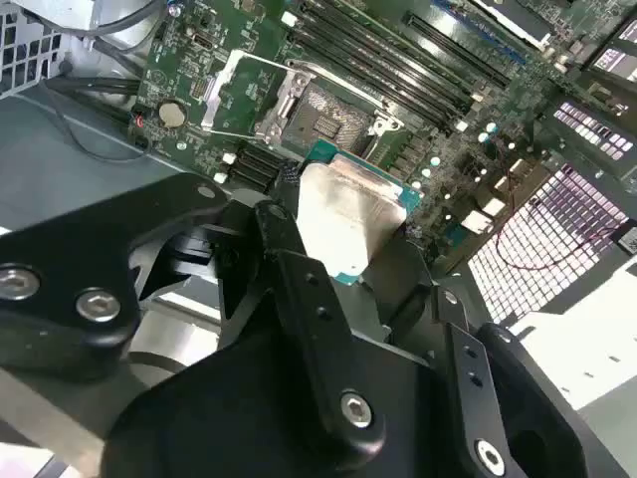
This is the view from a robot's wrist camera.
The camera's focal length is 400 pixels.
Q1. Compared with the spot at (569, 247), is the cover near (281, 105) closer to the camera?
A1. no

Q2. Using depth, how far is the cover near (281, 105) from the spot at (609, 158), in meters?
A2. 0.222 meters

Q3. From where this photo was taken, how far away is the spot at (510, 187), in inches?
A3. 12.4 inches

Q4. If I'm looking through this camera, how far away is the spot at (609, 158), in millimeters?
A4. 237 millimeters

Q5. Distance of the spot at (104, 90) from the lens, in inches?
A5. 12.4 inches

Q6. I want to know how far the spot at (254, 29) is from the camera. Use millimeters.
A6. 281 millimeters

